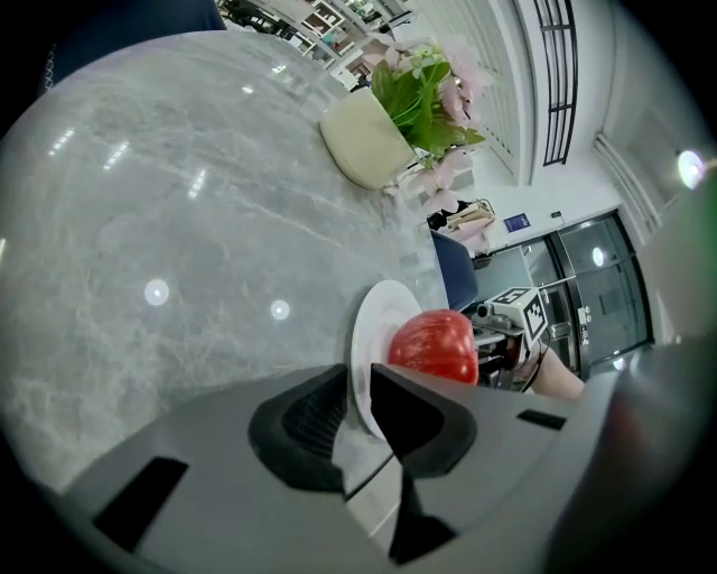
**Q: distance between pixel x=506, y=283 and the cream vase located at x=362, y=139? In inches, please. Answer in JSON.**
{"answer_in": 152.8}

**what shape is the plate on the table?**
the plate is round.

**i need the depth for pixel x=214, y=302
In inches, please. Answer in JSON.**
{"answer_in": 2.6}

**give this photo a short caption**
gripper by a plate on a marbled table

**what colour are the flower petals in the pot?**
pale pink

